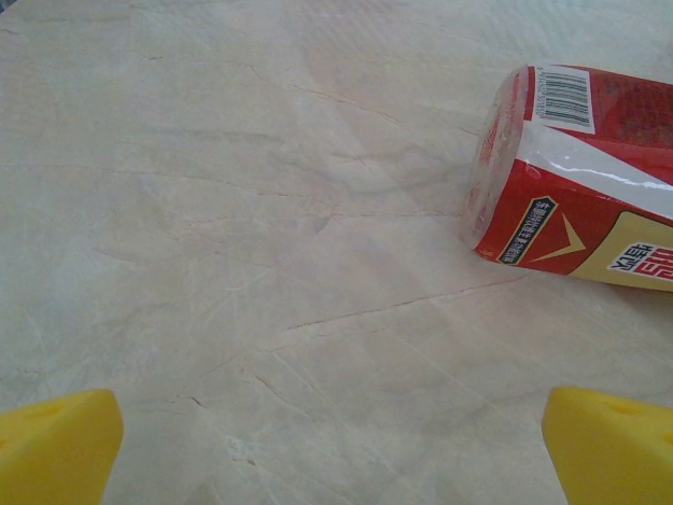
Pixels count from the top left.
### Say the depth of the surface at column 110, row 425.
3.4 inches

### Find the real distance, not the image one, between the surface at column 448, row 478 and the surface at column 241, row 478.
2.5 inches

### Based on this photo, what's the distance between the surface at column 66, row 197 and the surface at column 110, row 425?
5.8 inches

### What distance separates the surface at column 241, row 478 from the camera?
5.0 inches

